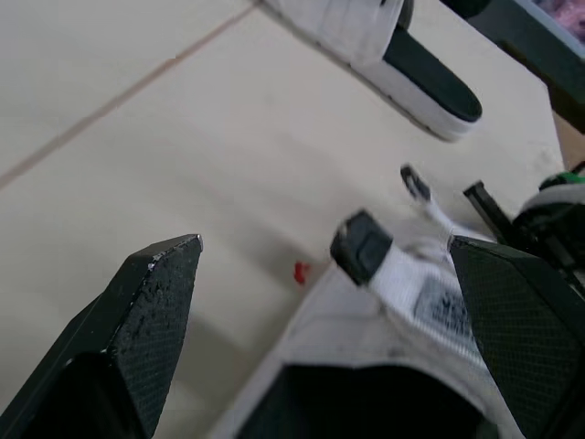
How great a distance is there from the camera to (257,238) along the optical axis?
0.639 ft

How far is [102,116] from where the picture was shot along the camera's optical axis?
19.2cm

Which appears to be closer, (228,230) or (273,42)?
(228,230)

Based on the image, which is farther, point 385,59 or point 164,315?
point 385,59

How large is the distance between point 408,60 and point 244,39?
0.529 feet

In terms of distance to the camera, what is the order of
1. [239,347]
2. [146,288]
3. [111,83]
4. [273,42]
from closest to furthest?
[146,288], [239,347], [111,83], [273,42]

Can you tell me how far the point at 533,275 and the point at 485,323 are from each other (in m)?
0.018

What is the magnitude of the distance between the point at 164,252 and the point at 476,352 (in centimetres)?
9.1

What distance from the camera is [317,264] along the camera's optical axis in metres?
0.203

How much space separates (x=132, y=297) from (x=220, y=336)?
10.0cm

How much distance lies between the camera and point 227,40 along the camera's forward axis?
279 millimetres

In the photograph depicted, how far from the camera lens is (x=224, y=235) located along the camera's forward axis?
186 millimetres

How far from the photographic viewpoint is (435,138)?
0.350 m

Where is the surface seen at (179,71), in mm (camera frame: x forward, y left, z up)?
(236, 74, 99)

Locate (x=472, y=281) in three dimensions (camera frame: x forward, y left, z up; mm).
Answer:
(91, -46, -15)

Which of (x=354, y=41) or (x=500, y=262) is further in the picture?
(x=354, y=41)

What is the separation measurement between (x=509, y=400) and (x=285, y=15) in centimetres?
34.5

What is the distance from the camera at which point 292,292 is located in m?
0.186

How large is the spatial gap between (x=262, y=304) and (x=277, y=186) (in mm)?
77

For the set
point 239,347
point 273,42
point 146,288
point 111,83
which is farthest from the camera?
point 273,42

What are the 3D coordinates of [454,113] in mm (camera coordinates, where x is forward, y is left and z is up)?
(338, -153, 102)

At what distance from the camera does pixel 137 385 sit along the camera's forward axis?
0.064 m

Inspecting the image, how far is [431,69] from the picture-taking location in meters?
0.364
